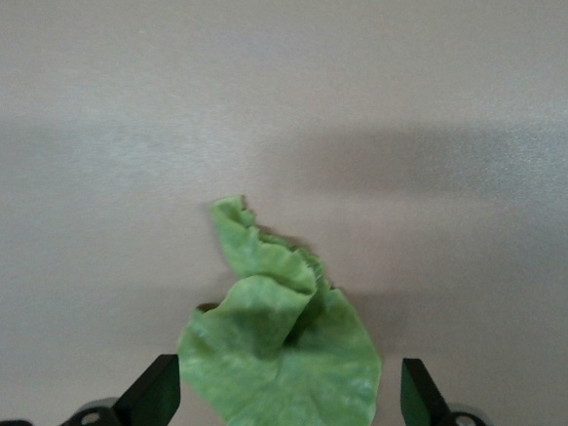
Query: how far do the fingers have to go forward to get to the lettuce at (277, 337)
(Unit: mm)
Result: 32 millimeters ahead.
